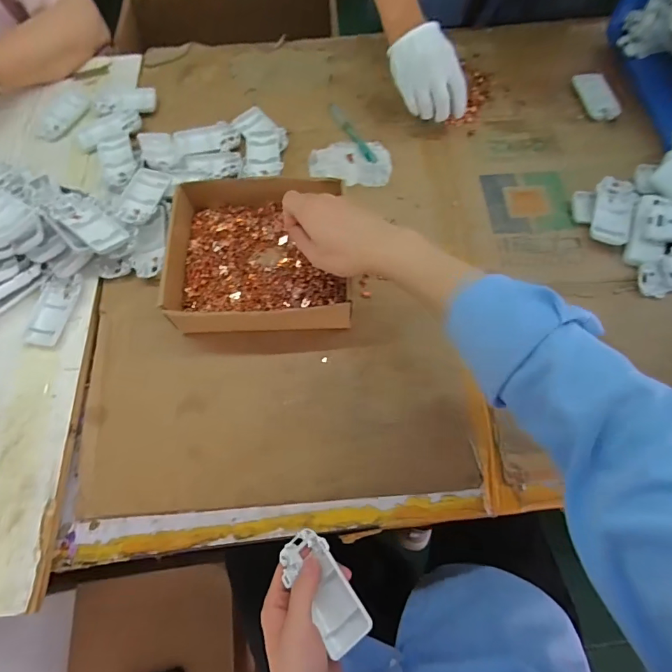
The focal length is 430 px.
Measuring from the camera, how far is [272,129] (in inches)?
24.57

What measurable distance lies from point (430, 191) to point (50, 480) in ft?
1.862

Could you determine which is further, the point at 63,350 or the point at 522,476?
the point at 63,350

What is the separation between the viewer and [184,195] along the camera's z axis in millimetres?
525

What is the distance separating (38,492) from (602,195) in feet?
2.406

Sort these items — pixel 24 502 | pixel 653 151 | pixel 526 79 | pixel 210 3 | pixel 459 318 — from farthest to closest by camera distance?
1. pixel 210 3
2. pixel 526 79
3. pixel 653 151
4. pixel 24 502
5. pixel 459 318

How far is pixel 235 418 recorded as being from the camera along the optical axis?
1.621 ft

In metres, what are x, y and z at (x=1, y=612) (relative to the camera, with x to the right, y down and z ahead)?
(-0.306, 0.253, 0.397)

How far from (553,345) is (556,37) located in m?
0.668

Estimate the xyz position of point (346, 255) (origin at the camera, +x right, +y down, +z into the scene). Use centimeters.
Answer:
(1.0, -7.8, 41.9)

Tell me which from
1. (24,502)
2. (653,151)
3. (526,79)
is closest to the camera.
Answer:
(24,502)

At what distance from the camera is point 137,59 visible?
71.0cm

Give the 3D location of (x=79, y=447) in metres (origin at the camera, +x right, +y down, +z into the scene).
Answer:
(-0.284, 0.124, 0.482)

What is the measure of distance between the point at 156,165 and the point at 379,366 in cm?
41.0

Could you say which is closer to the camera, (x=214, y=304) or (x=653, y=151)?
(x=214, y=304)

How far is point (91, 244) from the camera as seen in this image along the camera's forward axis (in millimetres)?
504

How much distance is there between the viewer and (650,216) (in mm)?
516

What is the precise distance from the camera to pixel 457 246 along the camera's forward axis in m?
0.555

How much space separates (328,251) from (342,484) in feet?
0.812

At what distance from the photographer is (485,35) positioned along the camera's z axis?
719 mm

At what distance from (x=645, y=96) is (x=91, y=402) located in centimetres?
84.9

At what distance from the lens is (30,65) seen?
2.186ft

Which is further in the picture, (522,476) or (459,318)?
(522,476)
